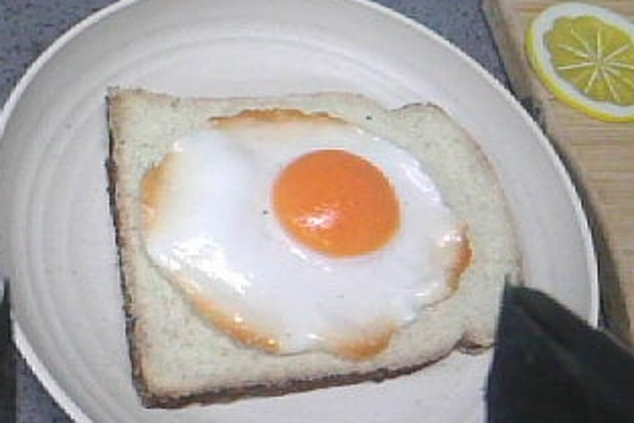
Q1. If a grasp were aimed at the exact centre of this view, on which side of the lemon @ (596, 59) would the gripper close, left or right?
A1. Left.

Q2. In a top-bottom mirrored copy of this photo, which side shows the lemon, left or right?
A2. Right.

